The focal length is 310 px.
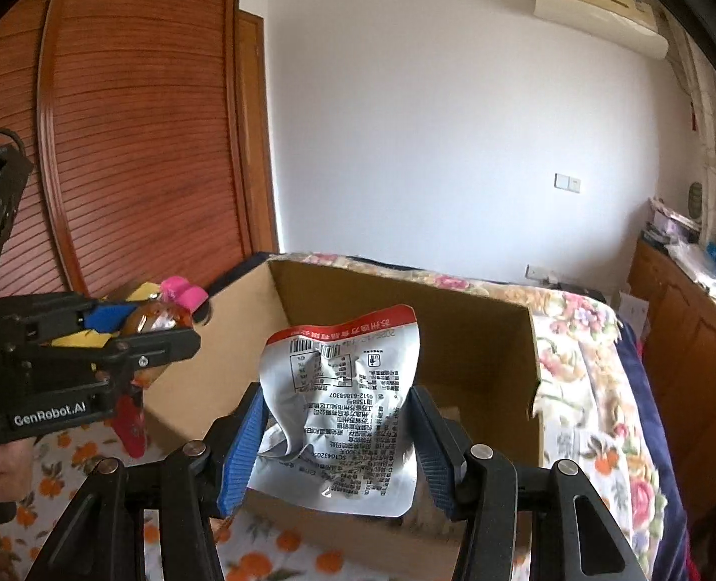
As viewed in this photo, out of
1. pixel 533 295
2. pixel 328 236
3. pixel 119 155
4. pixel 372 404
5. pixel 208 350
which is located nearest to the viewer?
pixel 372 404

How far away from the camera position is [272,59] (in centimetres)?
165.5

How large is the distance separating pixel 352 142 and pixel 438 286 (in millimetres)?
1772

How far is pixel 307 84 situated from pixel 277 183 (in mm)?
766

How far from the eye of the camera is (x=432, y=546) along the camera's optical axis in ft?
0.578

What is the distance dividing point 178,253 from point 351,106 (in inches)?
56.35

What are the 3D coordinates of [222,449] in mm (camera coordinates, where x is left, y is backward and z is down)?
(36, -70, 43)

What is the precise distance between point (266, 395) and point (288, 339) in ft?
0.081

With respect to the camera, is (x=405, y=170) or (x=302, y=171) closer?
(x=405, y=170)

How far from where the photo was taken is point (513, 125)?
4.637ft

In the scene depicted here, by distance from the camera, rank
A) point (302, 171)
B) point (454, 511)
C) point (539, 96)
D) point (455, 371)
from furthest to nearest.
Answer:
1. point (302, 171)
2. point (539, 96)
3. point (455, 371)
4. point (454, 511)

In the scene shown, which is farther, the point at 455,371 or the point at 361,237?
the point at 361,237

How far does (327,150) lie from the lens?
6.154ft

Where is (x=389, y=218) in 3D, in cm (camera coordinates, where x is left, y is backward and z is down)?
(-20.5, -195.9, -46.5)

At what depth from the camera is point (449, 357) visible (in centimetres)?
32.4

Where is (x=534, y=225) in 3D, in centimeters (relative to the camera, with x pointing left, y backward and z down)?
(-107.5, -162.8, -40.7)

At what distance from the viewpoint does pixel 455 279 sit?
3.893 ft

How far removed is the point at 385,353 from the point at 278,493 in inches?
2.76

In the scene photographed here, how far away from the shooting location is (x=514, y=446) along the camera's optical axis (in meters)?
0.179

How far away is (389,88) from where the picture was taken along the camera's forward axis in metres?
1.555

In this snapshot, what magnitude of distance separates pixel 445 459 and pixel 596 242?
208.0 cm

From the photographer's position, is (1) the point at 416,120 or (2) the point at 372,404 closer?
(2) the point at 372,404

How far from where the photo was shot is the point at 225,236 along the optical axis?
3.437ft
